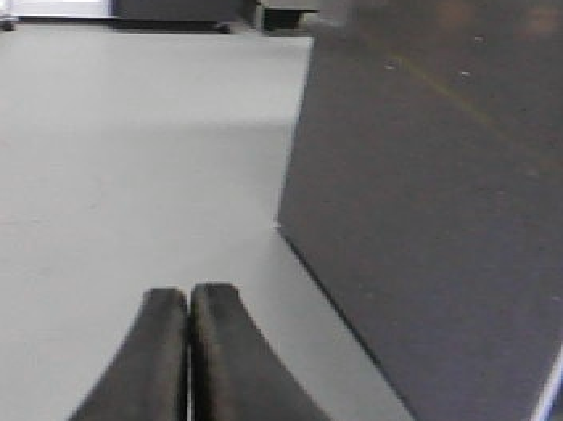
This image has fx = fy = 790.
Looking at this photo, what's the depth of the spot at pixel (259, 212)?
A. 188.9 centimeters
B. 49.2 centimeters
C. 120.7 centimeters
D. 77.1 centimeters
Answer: A
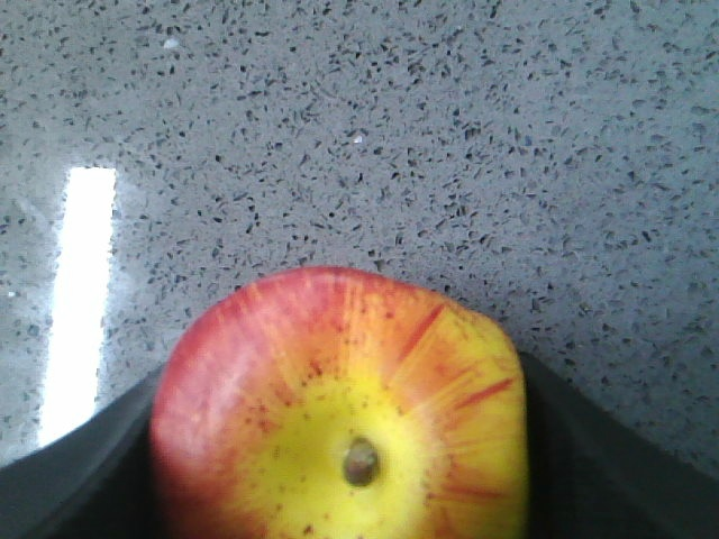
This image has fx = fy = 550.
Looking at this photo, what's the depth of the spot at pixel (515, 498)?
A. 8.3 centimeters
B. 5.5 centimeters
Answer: A
